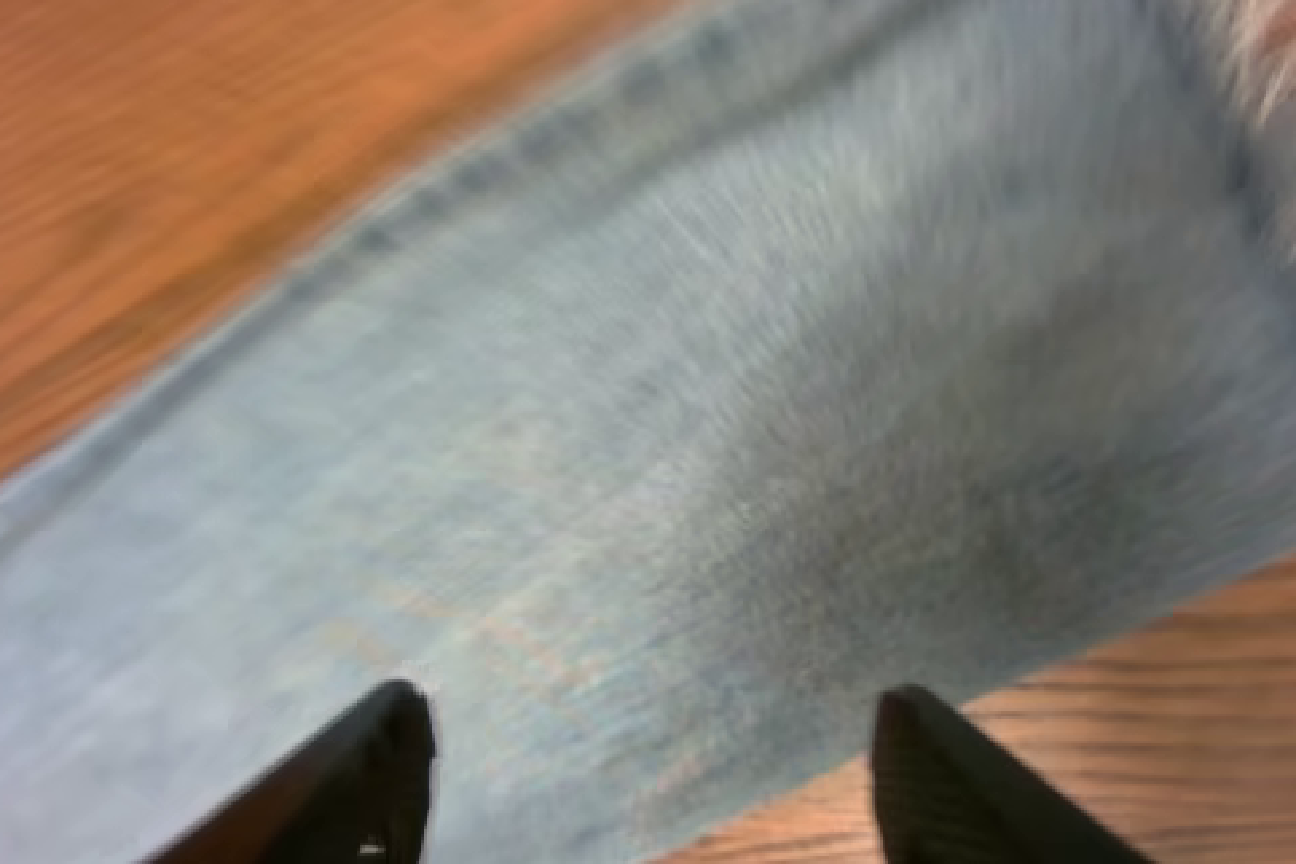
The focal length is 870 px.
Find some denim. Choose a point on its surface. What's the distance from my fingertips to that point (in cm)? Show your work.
Where the fingertips would meet: at (647, 729), depth ~ 9.5 cm
Denim: at (822, 374), depth ~ 17.7 cm
Forward = object depth - fingertip depth = 17.7 - 9.5 = 8.2 cm
Right of the fingertips ~ 3.5 cm
Down from the fingertips ~ -4.2 cm
Total distance = sqrt(forward**2 + right**2 + down**2) = sqrt(8.2**2 + 3.5**2 + (-4.2)**2) = 9.9 cm
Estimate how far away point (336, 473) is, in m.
0.23
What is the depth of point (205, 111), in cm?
21.5
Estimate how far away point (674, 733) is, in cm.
20.8
